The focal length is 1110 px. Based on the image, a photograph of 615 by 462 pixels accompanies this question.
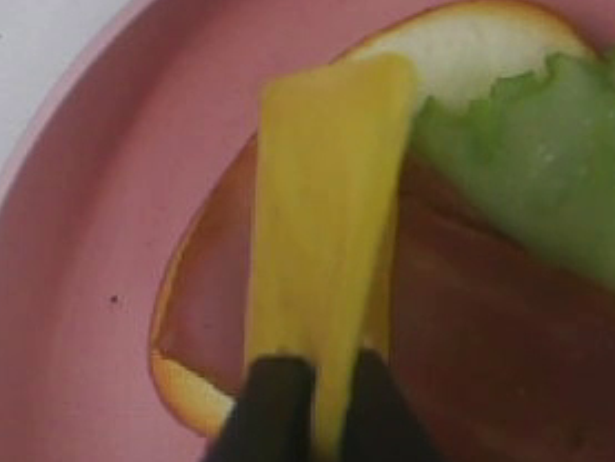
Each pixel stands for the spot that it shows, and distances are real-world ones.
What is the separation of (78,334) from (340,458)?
0.389ft

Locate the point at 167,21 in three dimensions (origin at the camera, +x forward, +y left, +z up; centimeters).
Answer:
(19.1, 2.4, 3.6)

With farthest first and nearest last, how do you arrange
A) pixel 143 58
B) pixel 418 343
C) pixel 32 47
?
pixel 32 47
pixel 143 58
pixel 418 343

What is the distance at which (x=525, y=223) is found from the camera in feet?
0.573

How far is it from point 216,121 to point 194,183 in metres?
0.012

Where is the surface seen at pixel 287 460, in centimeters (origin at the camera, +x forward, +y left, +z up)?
(9.5, 0.2, -1.9)

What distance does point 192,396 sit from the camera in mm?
187

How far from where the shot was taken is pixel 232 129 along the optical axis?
0.203m

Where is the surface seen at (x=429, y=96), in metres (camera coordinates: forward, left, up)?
(0.178, -0.020, 0.022)

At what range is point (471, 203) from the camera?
0.176 m

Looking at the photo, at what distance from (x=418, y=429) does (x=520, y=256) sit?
75 mm

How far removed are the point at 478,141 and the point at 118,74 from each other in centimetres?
6.4

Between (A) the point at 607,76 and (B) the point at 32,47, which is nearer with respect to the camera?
(A) the point at 607,76

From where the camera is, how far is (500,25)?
0.177m

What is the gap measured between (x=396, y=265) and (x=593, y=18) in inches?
2.35

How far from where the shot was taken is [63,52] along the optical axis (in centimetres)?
21.9

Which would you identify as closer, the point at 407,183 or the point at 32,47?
the point at 407,183

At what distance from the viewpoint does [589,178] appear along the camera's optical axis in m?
0.172

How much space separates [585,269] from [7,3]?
0.411 ft

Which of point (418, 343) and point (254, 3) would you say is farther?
point (254, 3)

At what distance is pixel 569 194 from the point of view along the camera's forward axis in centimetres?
17.3

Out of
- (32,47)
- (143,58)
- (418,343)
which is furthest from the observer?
(32,47)

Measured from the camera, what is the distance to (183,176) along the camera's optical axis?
206 mm
